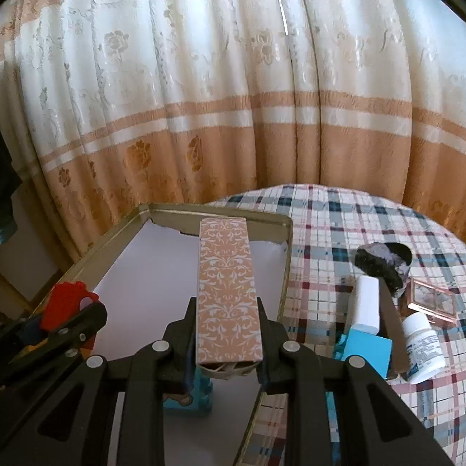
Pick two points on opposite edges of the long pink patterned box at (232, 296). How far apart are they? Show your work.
Actual size ≈ 2.4 cm
Edges: (197, 298), (256, 295)
Apparent size = √((256 − 197)² + (298 − 295)²) = 59 px
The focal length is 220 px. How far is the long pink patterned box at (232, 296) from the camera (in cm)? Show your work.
Distance = focal length × actual size / apparent size = 220 × 2.4 / 59 = 8.9 cm
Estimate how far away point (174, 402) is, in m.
0.103
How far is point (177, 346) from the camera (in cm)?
7.8
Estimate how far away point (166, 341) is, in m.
0.079
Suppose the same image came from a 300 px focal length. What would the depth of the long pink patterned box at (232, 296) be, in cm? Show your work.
Distance = focal length × actual size / apparent size = 300 × 2.4 / 59 = 12.2 cm
